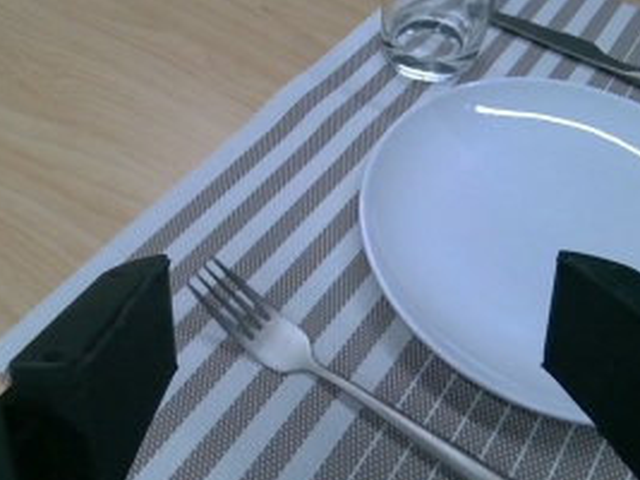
Q: Find the grey-and-white striped woven placemat. Give the pixel, then the depth in cm.
A: (288, 200), 28.4 cm
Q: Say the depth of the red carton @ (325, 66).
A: Red carton not visible
